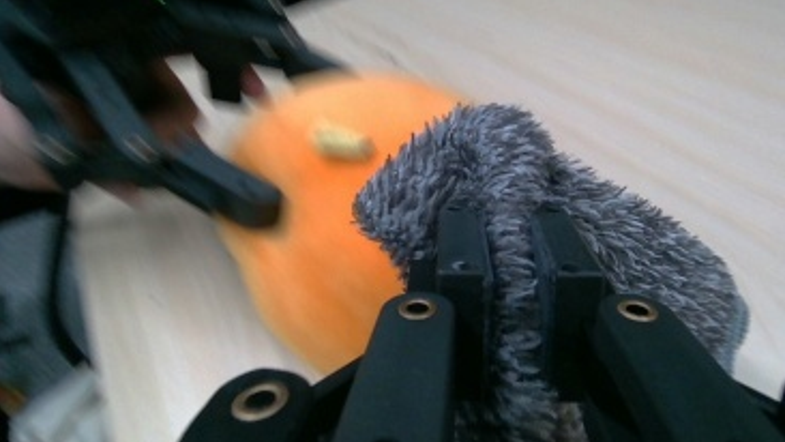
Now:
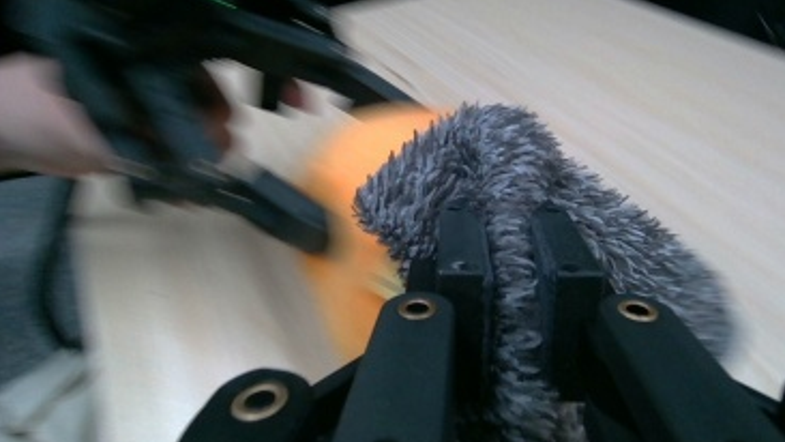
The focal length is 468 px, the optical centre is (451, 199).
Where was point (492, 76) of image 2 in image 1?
[485, 43]
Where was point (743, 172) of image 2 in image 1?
[763, 111]
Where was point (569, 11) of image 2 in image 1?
out of view
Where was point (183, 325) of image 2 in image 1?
[180, 327]
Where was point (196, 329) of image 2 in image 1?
[193, 331]
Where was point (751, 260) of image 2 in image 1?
[779, 203]
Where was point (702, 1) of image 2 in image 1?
out of view
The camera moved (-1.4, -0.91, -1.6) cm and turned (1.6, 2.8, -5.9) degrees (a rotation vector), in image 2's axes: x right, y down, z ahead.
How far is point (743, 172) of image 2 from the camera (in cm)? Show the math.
In image 1: (763, 111)
Lens distortion: small
With the camera's turn undone = (763, 111) rotated by (-1.6, -2.8, 5.9) degrees = (736, 157)
Disparity in y = 157 - 172 = -15 px
Pixels from centre = 157 - 199 = -42 px
Depth = (focal length * move down - pixels from centre * move ahead) / disparity = (468 * (-0.91) - (-42) * (-1.6)) / (-15) = (-425.88 - 67.2) / (-15) = -493.08 / (-15) = 32.9 cm
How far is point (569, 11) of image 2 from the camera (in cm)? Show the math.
In image 1: out of view, so can't triangulate
Depth by eye ~ 54.7 cm
